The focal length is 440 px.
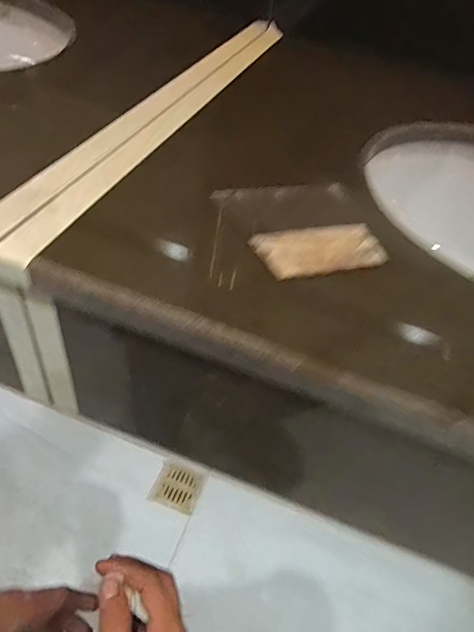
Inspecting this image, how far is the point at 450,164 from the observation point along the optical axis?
565 mm

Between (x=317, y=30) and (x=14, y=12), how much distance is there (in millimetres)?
459

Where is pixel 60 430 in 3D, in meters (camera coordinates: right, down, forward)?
(-0.405, 0.263, 1.017)

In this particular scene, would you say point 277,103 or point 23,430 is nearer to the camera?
point 277,103

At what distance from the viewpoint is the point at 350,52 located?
0.675 m

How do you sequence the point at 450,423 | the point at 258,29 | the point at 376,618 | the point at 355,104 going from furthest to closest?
the point at 376,618 > the point at 355,104 > the point at 258,29 > the point at 450,423

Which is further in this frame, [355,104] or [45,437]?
[45,437]

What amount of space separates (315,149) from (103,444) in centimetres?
75.7

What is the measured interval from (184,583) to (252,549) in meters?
0.147

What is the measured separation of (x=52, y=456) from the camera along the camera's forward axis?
0.979 meters

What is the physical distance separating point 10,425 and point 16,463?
9.8cm

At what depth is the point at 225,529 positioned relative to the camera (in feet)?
3.068

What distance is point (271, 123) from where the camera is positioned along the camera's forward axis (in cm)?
76.4

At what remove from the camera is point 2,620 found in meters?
0.338

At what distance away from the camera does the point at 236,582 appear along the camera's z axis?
86.8 cm

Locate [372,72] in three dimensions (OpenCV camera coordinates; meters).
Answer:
(0.208, -0.375, 0.679)

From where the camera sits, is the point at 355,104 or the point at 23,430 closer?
the point at 355,104

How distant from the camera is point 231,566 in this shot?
2.919 ft

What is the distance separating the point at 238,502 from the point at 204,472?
0.105m

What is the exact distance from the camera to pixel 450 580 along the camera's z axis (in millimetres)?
903

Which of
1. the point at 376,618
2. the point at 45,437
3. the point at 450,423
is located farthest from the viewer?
the point at 45,437

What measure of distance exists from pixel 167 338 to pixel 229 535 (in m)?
0.803

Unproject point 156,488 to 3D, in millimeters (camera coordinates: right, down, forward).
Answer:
(-180, 385, 985)
